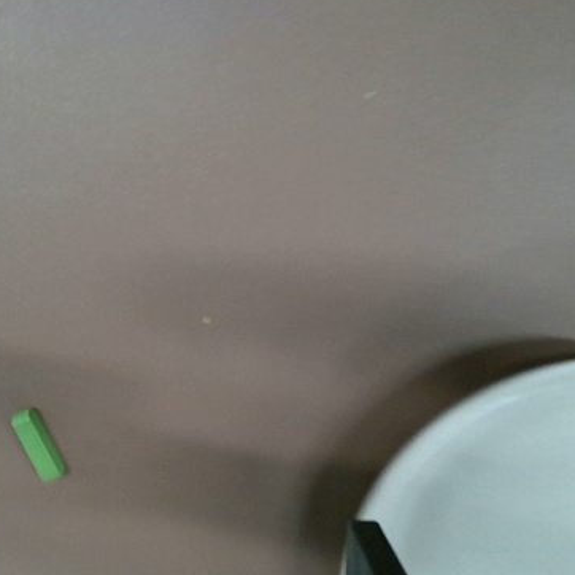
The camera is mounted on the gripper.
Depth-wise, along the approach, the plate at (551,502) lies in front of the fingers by 8.9 cm.
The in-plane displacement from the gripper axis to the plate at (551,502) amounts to 15.5 cm right and 3.2 cm down.
